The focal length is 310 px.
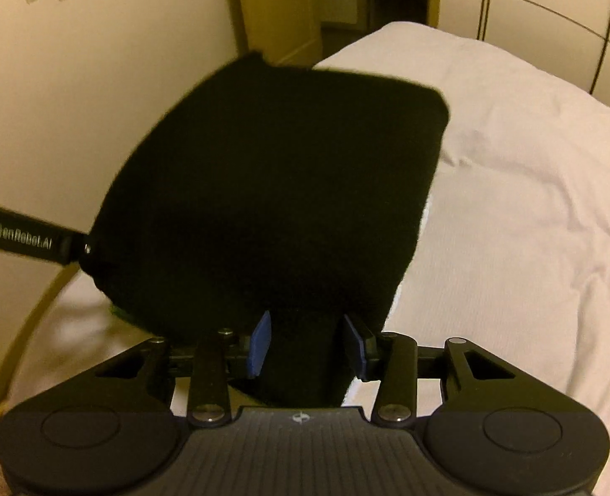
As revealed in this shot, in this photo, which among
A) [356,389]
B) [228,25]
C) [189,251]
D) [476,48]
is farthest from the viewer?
[228,25]

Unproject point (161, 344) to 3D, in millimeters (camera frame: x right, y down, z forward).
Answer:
(-45, 30, 88)

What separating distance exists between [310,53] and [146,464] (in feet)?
6.36

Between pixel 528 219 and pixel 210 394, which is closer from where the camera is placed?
pixel 210 394

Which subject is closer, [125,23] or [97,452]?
[97,452]

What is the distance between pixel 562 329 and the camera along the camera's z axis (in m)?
0.24

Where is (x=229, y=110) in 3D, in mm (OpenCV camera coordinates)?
(-58, -106, 222)

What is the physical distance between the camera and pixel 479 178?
1.181 feet

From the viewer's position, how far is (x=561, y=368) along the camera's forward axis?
0.717 feet

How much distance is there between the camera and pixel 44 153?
0.70 meters

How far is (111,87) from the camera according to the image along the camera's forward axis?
823mm

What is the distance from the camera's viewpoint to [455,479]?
3.7cm

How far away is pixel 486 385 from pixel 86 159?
46.34 inches

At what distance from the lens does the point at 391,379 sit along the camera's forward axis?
0.232 feet

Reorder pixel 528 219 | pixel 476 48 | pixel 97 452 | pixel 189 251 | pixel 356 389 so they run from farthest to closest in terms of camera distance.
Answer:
pixel 476 48 → pixel 528 219 → pixel 356 389 → pixel 189 251 → pixel 97 452

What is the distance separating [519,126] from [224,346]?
54.6cm

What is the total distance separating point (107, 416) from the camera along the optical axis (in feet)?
0.16

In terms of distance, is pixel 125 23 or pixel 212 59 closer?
pixel 125 23

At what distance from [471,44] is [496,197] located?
27.62 inches

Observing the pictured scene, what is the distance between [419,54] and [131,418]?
0.81 m

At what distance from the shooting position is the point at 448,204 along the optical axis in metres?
0.35

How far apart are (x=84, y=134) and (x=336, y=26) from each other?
229.0 centimetres

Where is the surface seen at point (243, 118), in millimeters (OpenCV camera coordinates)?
(-46, -97, 219)
